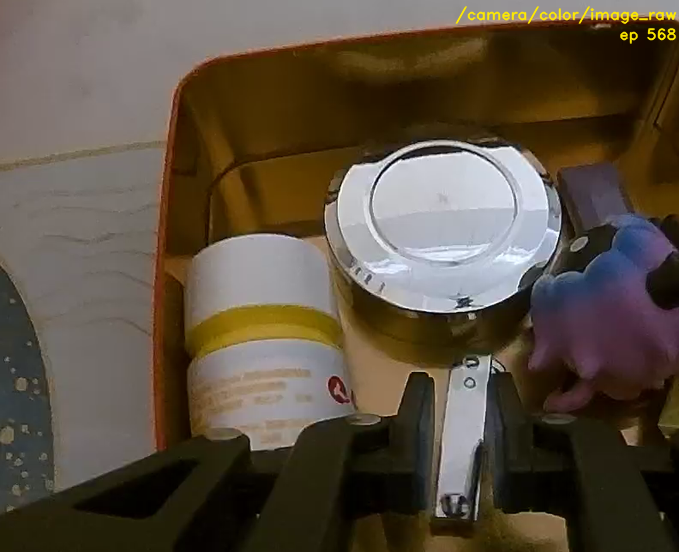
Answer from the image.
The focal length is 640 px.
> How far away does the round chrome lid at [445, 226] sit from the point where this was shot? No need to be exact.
19 cm.
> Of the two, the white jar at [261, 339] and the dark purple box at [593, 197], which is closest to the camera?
The white jar.
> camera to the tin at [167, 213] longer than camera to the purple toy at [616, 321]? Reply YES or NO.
YES.
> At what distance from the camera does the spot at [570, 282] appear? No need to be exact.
15 cm.
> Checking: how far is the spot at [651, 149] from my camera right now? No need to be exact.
23 cm.
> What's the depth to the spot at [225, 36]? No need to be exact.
30 cm.
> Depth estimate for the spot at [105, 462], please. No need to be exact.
20 cm.
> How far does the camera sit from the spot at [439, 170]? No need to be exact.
20 cm.
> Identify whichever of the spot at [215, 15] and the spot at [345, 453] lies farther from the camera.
The spot at [215, 15].
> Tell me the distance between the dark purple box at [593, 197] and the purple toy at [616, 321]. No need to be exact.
7 cm.
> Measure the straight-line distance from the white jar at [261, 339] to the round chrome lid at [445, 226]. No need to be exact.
7 cm.
